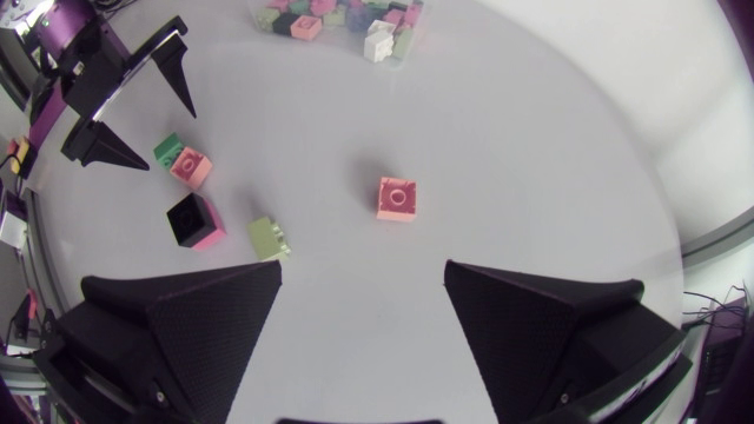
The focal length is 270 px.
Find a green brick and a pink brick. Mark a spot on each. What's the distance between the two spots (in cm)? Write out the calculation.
Green brick: at (169, 148), depth ≈ 21.2 cm
Pink brick: at (396, 210), depth ≈ 21.9 cm
Gap in the image plane ≈ 22.9 cm
Depth gap = 21.9 - 21.2 = 0.7 cm
Straight-line distance = sqrt(gap in the image plane^2 + depth gap^2) = sqrt(22.9^2 + 0.7^2) = 22.9 cm
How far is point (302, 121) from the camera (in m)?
0.269
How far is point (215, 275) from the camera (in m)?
0.064
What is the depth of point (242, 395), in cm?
16.6
